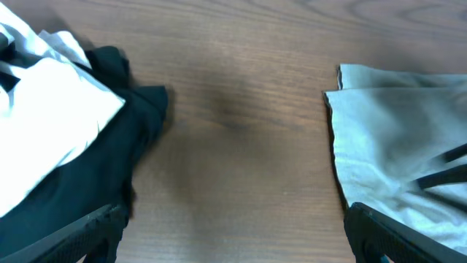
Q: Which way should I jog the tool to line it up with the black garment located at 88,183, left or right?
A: The black garment located at 88,183? left.
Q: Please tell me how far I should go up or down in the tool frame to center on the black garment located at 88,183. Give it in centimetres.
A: It's 5.1 cm down.
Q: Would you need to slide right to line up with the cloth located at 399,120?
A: yes
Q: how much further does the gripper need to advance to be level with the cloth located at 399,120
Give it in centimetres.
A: Close to 25.8 cm.
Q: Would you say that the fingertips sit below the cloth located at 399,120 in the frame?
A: Yes.
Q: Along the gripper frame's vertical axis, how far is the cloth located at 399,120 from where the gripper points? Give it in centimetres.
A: It's 6.8 cm down in the gripper's frame.
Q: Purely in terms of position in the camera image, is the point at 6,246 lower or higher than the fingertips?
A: The point at 6,246 is lower in the camera image.
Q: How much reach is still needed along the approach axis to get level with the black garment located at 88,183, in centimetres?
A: Approximately 8.4 cm.
